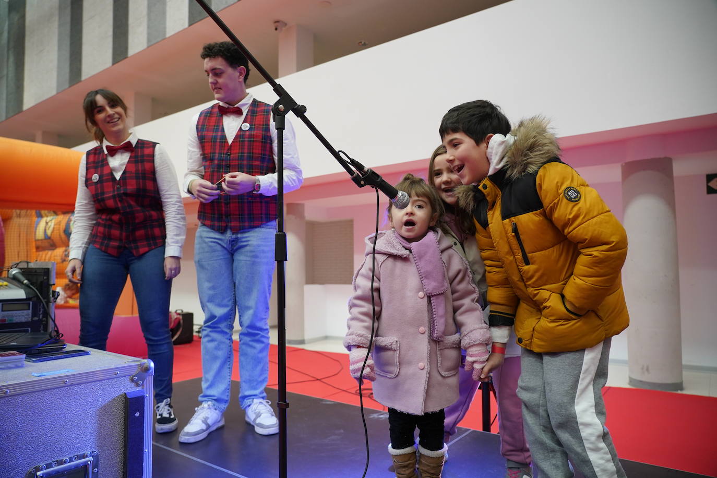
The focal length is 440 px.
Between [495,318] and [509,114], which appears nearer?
[495,318]

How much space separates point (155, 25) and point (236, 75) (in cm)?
463

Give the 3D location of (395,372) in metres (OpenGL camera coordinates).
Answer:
(0.10, -0.37, -1.23)

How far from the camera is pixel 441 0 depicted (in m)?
4.96

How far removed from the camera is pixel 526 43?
3.08m

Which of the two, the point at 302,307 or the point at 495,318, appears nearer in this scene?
the point at 495,318

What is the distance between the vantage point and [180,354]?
4449 mm

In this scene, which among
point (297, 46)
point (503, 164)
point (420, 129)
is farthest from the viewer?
point (297, 46)

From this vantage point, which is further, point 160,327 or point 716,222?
point 716,222

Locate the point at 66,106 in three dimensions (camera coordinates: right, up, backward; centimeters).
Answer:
(-503, 227, -759)

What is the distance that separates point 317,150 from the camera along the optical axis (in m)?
4.28

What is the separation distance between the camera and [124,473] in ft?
3.50

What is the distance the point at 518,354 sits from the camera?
1.42 m

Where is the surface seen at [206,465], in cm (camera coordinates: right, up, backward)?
(-50, -74, -145)

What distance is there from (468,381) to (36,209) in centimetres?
366

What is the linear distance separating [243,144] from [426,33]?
8.06 ft

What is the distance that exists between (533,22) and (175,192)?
2645 mm

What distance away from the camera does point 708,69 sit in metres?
2.53

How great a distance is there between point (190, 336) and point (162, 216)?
3724 mm

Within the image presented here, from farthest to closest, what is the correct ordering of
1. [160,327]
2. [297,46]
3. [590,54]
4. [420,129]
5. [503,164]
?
[297,46], [420,129], [590,54], [160,327], [503,164]

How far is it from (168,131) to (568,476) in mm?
5658

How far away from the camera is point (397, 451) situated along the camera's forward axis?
1251mm

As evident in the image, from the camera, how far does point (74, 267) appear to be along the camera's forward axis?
1766 millimetres
